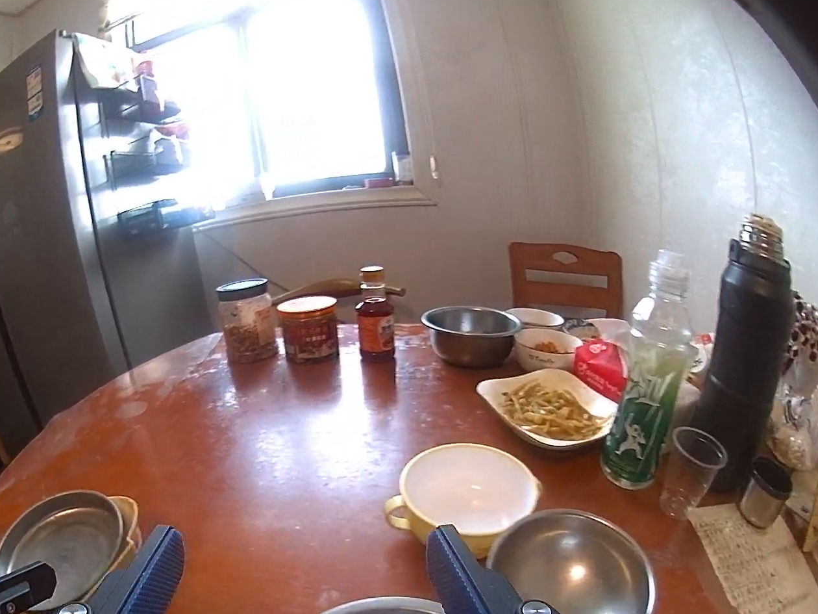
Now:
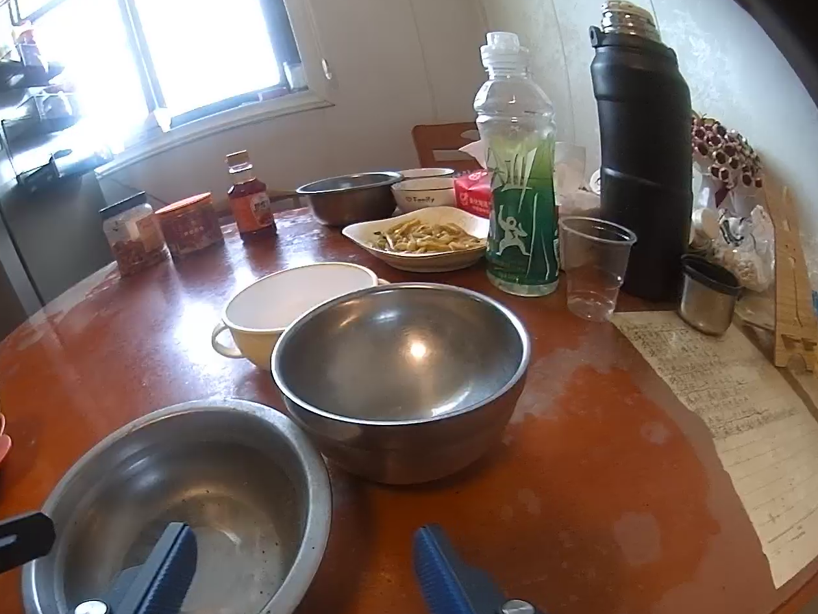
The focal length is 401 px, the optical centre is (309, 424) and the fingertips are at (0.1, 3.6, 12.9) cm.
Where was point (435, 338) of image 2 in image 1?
[591, 564]
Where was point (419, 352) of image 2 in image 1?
[577, 574]
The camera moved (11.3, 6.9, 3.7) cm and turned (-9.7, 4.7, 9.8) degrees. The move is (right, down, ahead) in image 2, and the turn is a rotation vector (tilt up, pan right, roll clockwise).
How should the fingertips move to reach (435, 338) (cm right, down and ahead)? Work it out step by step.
Match in image 1: (591, 564)
Lens distortion: too large to triangulate
Depth ≈ 20.1 cm
Right of the camera ≈ 6.6 cm
Down from the camera ≈ -4.5 cm
Offset = (right, down, depth) - fingertips = (6.6, -4.5, 20.1) - (0.1, 3.6, 12.9) = (6.5, -8.1, 7.2) cm
Would the fingertips close on that exact spot? no
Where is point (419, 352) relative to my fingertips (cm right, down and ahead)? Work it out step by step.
Match in image 1: (577, 574)
Lens distortion: too large to triangulate
Depth ≈ 20.5 cm
Right of the camera ≈ 5.8 cm
Down from the camera ≈ -3.8 cm
Offset = (right, down, depth) - fingertips = (5.8, -3.8, 20.5) - (0.1, 3.6, 12.9) = (5.7, -7.4, 7.6) cm
Would the fingertips close on that exact spot? no
